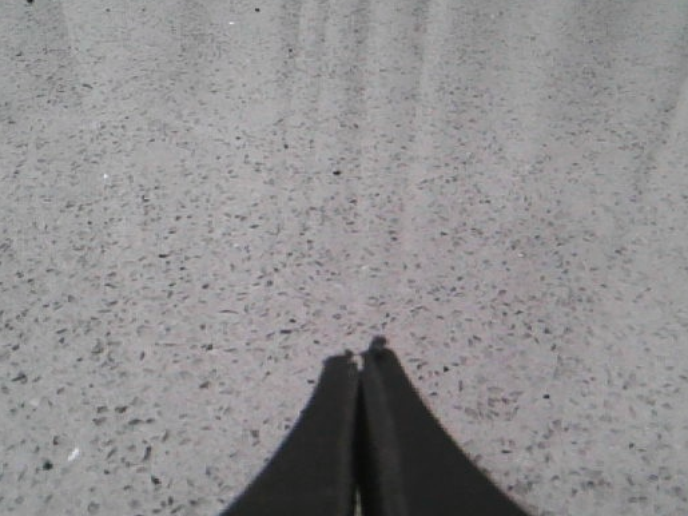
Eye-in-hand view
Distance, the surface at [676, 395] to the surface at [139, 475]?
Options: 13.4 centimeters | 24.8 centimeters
13.4 centimeters
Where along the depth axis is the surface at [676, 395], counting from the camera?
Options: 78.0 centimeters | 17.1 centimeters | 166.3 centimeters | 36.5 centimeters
17.1 centimeters
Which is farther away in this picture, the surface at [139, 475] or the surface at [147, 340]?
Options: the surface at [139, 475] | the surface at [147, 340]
the surface at [147, 340]
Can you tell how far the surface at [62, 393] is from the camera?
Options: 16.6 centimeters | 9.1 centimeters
16.6 centimeters
